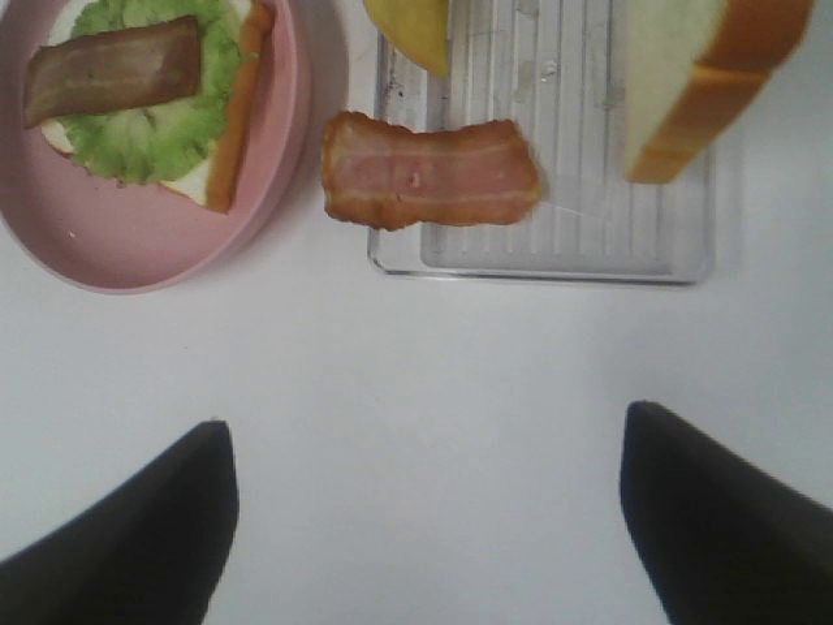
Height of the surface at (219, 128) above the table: 2.7 centimeters
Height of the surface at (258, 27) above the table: 1.7 centimeters
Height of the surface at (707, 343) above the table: 0.0 centimeters
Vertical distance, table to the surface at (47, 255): 2.7 centimeters
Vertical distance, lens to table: 30.0 centimeters
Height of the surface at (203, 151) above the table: 2.7 centimeters
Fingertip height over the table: 18.4 centimeters
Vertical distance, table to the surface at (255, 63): 1.8 centimeters
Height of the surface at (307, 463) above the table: 0.0 centimeters
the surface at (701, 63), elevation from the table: 10.7 centimeters
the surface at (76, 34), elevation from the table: 2.9 centimeters
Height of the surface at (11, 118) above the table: 1.9 centimeters
